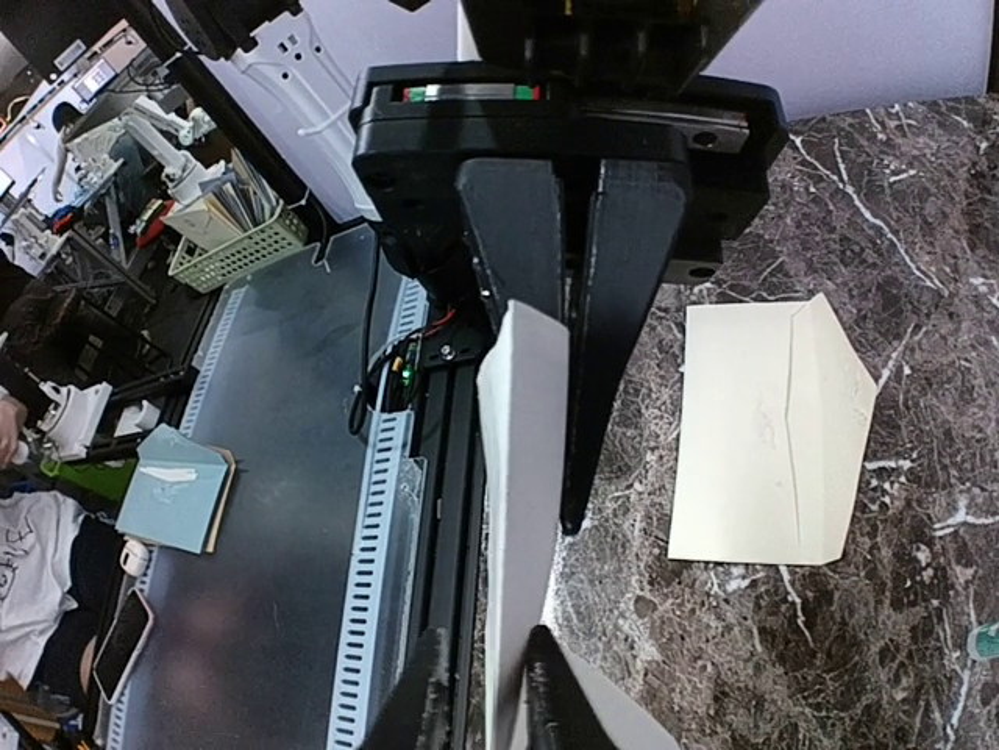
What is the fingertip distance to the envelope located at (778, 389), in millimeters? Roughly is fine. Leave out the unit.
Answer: 357
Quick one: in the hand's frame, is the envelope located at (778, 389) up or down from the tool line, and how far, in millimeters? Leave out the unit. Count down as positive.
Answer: 81
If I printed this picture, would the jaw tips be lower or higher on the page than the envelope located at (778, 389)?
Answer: lower
